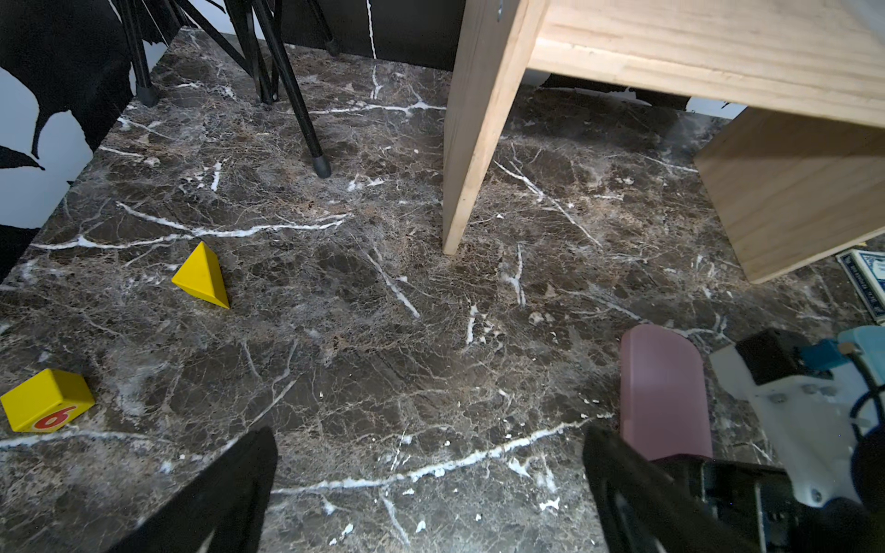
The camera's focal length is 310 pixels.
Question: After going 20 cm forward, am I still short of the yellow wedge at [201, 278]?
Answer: no

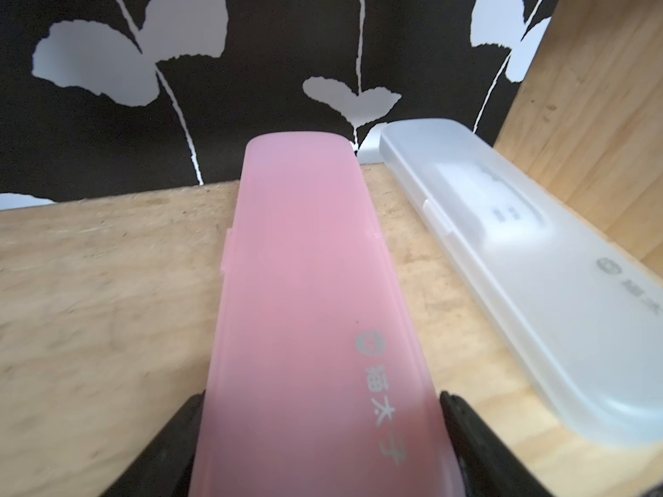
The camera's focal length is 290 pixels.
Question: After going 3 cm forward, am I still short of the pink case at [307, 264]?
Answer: yes

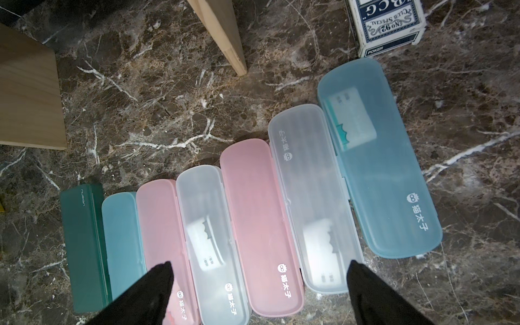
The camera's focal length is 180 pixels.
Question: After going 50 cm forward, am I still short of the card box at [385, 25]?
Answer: no

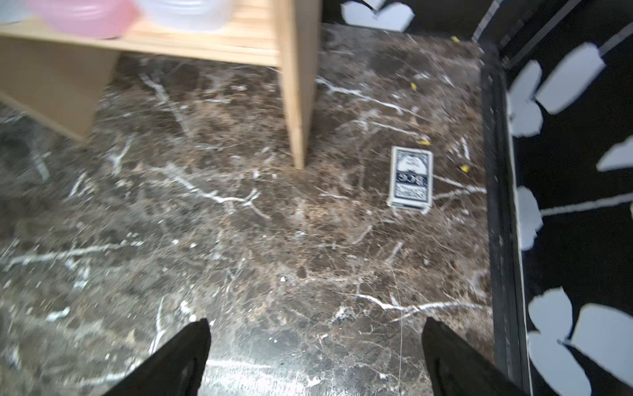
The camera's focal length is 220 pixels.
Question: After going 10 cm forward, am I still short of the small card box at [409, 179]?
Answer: yes

